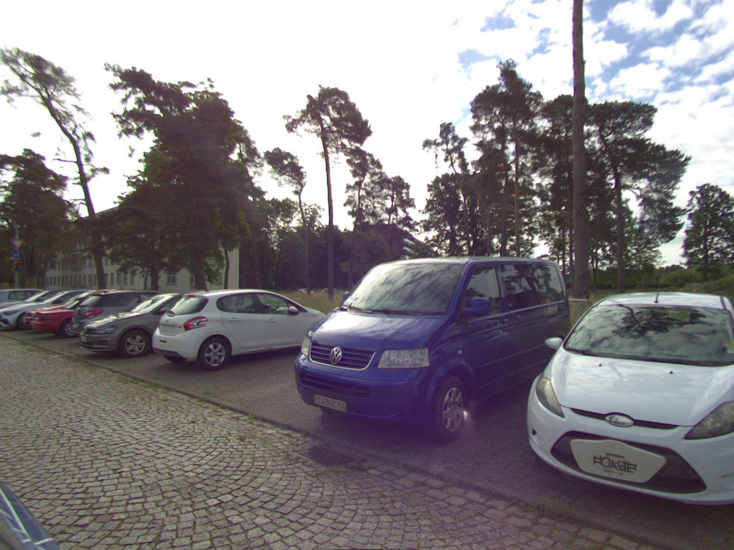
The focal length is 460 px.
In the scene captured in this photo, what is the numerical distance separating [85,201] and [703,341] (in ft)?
148

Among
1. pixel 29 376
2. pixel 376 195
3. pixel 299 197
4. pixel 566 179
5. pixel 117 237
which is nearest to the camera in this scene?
pixel 29 376

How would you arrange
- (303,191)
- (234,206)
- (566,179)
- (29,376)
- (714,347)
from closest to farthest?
(714,347), (29,376), (234,206), (566,179), (303,191)

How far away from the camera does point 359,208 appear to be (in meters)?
67.5

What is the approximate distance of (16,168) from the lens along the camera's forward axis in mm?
52682

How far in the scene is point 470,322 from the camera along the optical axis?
4.89 metres

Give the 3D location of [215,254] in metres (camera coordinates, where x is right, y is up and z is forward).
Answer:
(-12.86, 1.67, 38.88)

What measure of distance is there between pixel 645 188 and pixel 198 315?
4717 cm

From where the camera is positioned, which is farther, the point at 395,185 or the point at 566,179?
the point at 395,185

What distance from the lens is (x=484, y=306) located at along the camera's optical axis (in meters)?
4.80

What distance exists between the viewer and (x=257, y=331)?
9216 millimetres

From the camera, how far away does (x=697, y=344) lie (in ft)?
15.5

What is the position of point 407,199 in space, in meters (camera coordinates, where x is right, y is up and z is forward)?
(5.90, 10.74, 66.77)

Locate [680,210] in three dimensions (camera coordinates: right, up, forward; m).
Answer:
(28.03, 5.58, 40.74)

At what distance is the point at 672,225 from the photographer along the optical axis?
41284 mm

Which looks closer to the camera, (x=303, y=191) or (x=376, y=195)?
(x=303, y=191)

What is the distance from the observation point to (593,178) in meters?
46.8

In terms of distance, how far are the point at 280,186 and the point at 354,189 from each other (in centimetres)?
1271

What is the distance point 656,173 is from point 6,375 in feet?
159

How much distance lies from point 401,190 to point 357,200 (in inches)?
259

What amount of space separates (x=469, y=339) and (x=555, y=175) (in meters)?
44.9

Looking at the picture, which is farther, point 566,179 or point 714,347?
point 566,179

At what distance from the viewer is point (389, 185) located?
216ft
